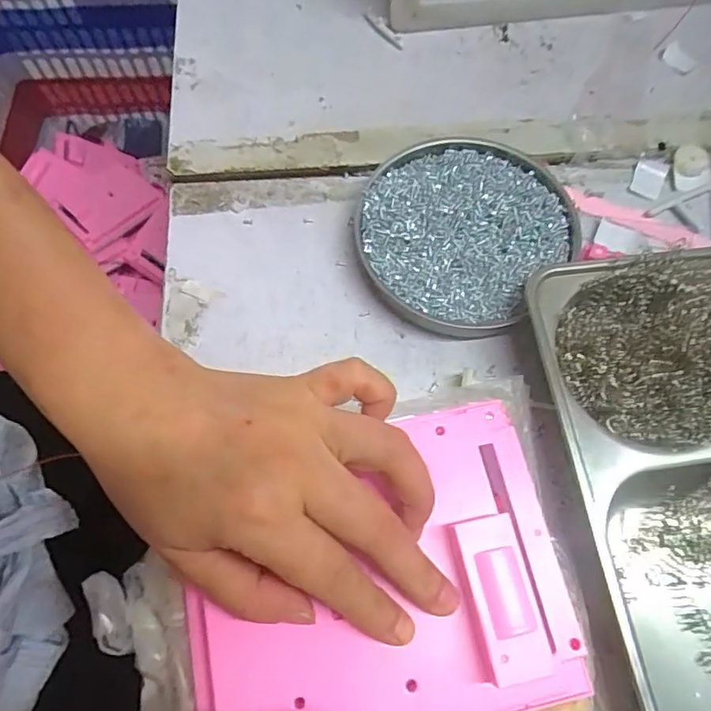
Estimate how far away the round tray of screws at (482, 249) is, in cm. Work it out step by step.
Endpoints: (354, 238), (582, 238)
Physical size ≈ 14.5 cm
Size in the image = 582 - 354 = 228 px
Focal length ≈ 530 px
Distance = focal length * physical size / size in the image = 530 * 14.5 / 228 = 33.7 cm
